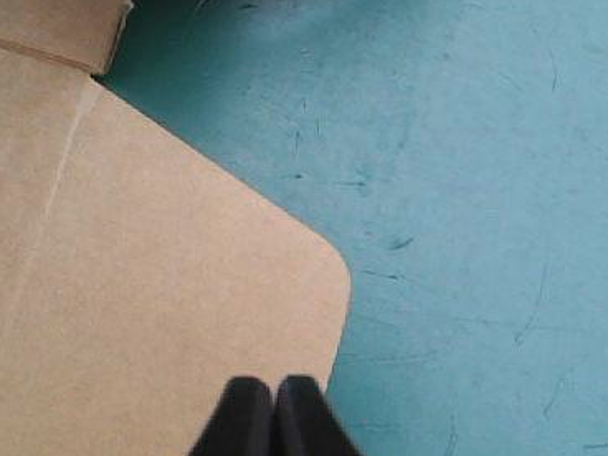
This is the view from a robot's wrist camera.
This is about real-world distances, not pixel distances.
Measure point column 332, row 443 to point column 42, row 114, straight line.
18.6cm
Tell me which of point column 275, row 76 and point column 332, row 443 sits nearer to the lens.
point column 332, row 443
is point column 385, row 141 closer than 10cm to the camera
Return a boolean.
false
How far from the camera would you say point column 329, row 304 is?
25.3cm
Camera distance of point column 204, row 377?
24.7cm
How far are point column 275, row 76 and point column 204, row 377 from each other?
9.7cm
